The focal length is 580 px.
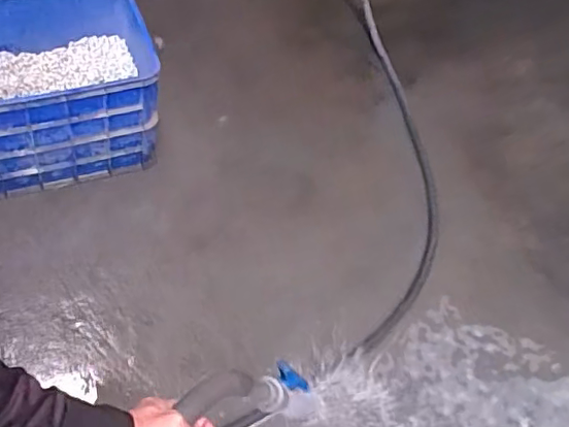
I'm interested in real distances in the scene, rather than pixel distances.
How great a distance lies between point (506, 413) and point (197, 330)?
0.804 metres

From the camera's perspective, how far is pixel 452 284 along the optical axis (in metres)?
1.852

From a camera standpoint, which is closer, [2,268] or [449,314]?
[2,268]

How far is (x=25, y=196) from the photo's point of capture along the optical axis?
1648 millimetres

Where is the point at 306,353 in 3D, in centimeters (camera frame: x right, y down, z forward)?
(4.8, 35.1, 155.8)

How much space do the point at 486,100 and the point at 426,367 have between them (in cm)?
127.0

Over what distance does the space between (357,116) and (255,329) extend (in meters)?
0.945

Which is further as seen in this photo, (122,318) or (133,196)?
(133,196)

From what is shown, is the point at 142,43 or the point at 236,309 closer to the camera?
the point at 236,309

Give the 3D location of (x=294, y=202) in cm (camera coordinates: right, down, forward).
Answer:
(2.5, -3.7, 187.1)

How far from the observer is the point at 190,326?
5.158 feet

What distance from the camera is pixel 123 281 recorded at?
1.623 metres

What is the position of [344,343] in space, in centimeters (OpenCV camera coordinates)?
(14.8, 33.5, 161.1)

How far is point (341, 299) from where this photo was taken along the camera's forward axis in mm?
1701

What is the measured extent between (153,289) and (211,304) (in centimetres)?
16.9

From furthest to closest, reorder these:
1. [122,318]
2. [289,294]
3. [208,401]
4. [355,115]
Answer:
[355,115]
[289,294]
[122,318]
[208,401]

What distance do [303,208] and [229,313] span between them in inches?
16.92

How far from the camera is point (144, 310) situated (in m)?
1.569

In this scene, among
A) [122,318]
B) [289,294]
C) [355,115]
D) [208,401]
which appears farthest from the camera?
[355,115]

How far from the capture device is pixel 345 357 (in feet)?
5.205

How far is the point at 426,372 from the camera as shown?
1.645 metres

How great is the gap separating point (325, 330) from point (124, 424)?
3.807 ft

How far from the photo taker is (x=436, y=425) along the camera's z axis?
1563 mm
